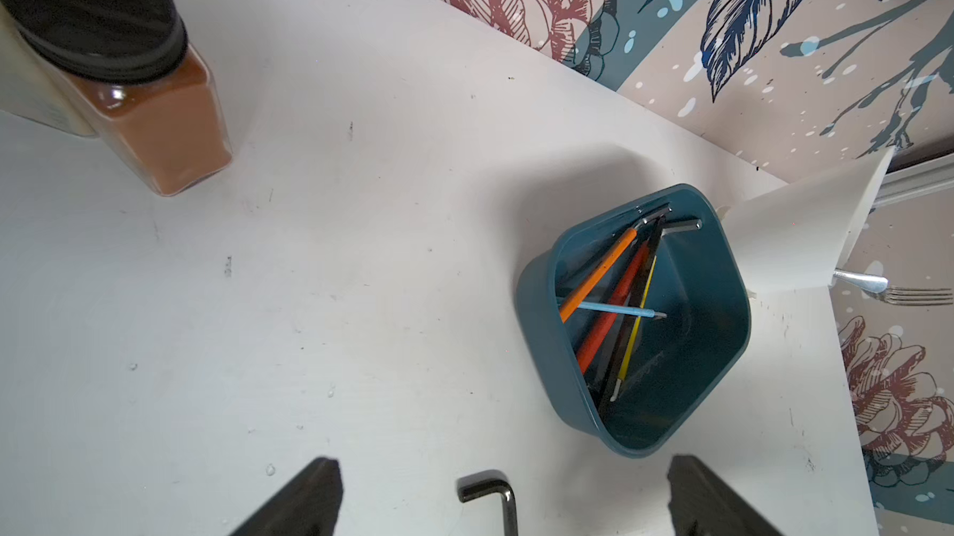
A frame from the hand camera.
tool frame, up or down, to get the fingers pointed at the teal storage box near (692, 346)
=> down
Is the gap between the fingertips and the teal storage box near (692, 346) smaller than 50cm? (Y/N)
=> Y
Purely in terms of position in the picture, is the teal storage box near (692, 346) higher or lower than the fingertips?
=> higher
